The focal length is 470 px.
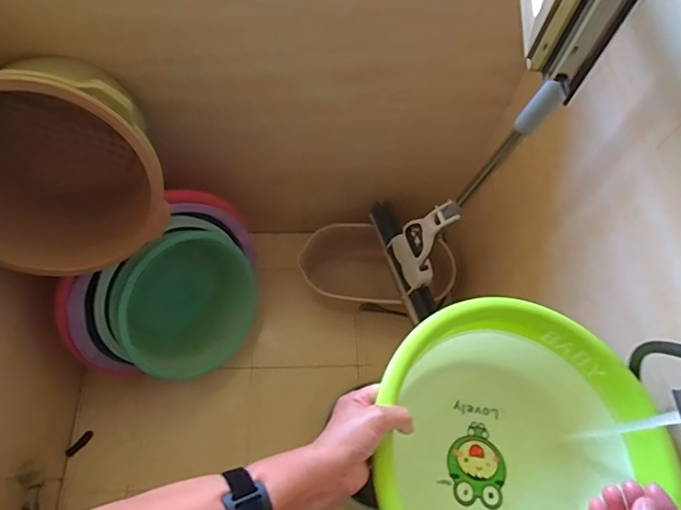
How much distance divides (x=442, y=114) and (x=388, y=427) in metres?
0.831

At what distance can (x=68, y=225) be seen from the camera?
0.980 metres

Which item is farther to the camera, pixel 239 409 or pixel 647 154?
pixel 239 409

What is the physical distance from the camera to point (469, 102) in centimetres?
104.5

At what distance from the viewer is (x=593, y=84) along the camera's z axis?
0.740 meters

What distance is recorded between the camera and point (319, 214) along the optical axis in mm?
1460

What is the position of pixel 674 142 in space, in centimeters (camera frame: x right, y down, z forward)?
(40.0, -13.6, 57.5)

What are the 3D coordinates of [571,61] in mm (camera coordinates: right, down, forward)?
(245, -206, 505)

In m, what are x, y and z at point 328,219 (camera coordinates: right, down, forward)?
(-0.038, -0.110, 1.460)

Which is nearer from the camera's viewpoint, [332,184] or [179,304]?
[179,304]

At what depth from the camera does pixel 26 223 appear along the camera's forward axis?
920mm

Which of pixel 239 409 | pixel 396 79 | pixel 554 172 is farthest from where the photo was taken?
pixel 239 409

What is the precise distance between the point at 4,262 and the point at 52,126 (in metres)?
0.294

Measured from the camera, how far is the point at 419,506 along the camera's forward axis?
1.957 ft

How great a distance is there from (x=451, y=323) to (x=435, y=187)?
2.443 ft

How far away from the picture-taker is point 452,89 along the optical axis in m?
1.036

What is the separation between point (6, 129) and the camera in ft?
2.638

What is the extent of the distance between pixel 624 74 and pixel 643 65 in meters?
0.037

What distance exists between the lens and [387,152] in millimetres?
1212

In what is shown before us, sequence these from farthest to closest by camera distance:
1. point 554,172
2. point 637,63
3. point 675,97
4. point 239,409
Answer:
point 239,409
point 554,172
point 637,63
point 675,97

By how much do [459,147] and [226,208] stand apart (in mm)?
605

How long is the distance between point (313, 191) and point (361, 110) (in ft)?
1.065

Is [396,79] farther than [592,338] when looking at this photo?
Yes
